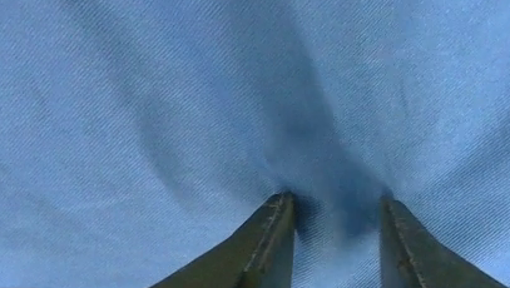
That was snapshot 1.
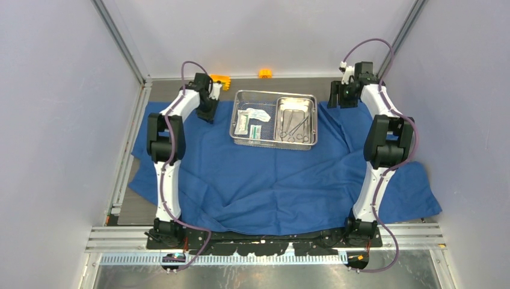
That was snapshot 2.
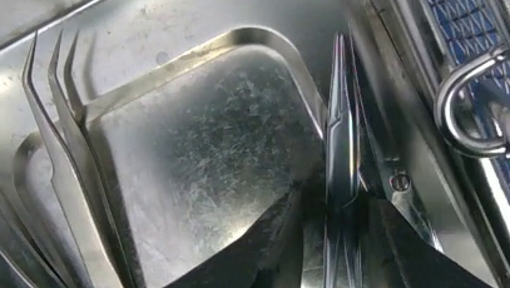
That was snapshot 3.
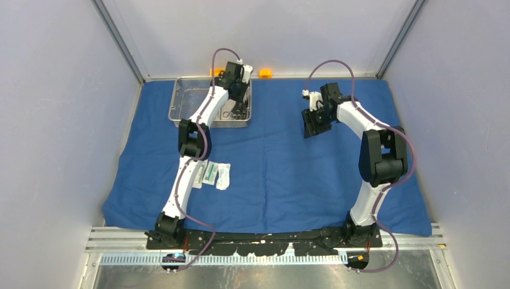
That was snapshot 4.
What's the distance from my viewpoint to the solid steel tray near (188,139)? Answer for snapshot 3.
15.9 cm.
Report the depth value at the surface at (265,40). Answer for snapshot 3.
It's about 14.9 cm away.
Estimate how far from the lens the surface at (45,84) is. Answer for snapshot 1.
13.9 cm from the camera.
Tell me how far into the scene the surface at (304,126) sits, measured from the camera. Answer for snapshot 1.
About 13.4 cm.
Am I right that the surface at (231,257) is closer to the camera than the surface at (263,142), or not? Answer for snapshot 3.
Yep.
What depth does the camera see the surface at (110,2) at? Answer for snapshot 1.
It's roughly 12.7 cm from the lens.
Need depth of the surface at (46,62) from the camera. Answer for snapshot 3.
Depth: 16.5 cm.
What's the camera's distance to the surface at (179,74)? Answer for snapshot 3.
It's about 15.7 cm away.
